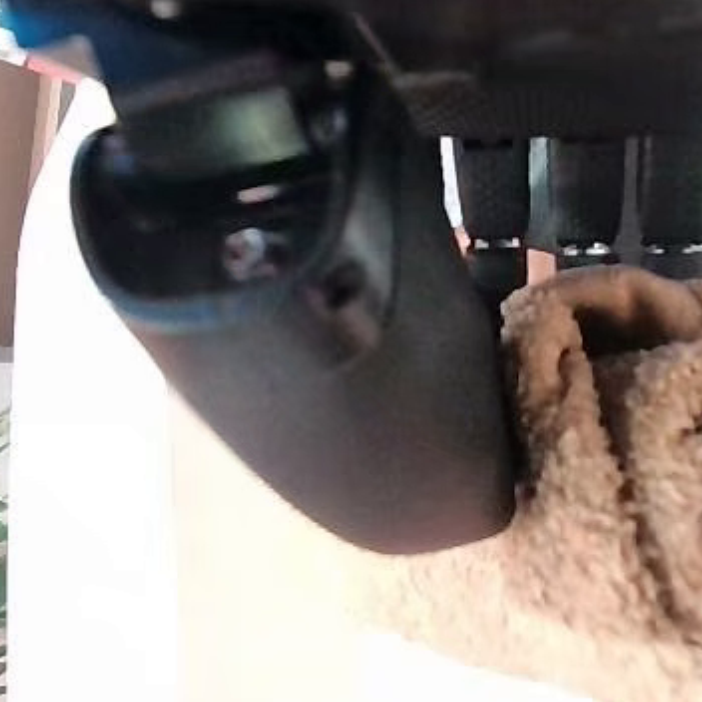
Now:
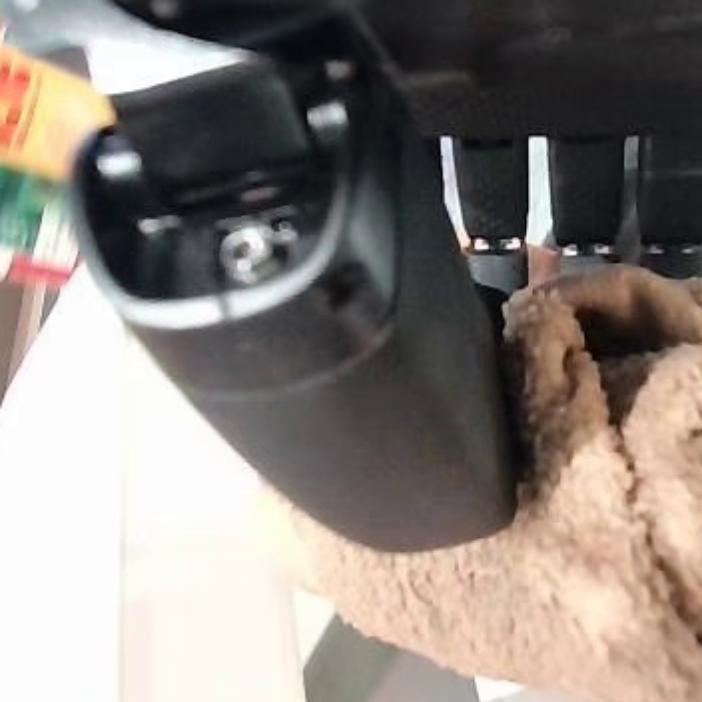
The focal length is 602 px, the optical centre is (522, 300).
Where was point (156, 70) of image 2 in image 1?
moved
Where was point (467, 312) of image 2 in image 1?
on the gripper
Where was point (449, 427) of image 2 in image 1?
on the gripper
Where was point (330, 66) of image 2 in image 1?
on the gripper
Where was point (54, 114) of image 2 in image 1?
out of view
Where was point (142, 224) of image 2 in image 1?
on the gripper
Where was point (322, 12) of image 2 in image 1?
on the gripper
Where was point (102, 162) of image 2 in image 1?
on the gripper
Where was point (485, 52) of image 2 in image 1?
on the gripper
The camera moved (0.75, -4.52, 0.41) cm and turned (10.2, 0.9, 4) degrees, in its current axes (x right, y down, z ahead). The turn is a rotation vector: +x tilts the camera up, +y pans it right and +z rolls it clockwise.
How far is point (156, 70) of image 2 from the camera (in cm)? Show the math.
Match in image 1: it moved, so can't triangulate
Depth ≈ 5.5 cm
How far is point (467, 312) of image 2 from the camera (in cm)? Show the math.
Match in image 1: it moves with the camera, so can't triangulate
Depth ≈ 7.8 cm
